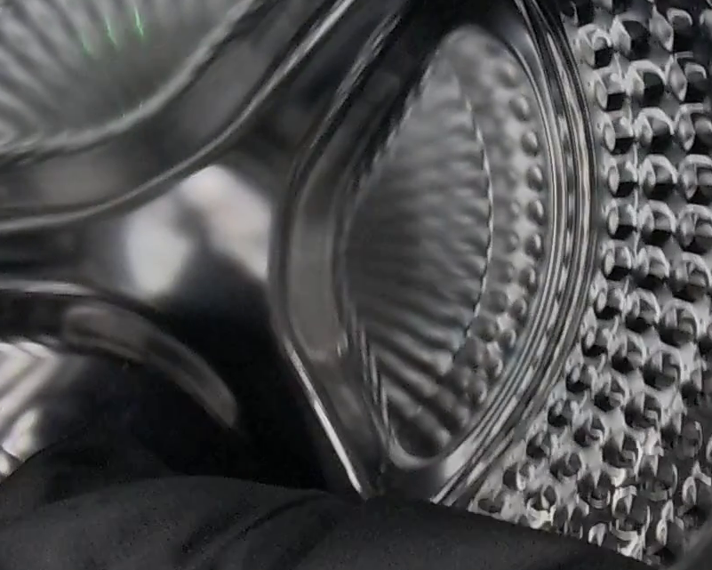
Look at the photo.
How far do you reckon the surface at (367, 147) is from the drum at pixel (70, 44) (inches)? Round it. -> Approx. 6 in.
From where the camera stands, is the surface at (665, 342) or the drum at pixel (70, 44) closer? -> The drum at pixel (70, 44).
What's the range from the camera to the surface at (284, 306) (inches)? Round it. -> Approx. 9 in.
Is the surface at (145, 340) more in the foreground than the surface at (454, 212)? (Y/N) -> Y.
How far is the surface at (367, 147) from me, looking through this camera (inches)? Round it. -> Approx. 10 in.
How far does the surface at (677, 353) lie from the point of view of this shot (inches)? Round it. -> Approx. 9 in.
What's the camera's distance to the surface at (585, 77) (inches)? Round it. -> Approx. 11 in.
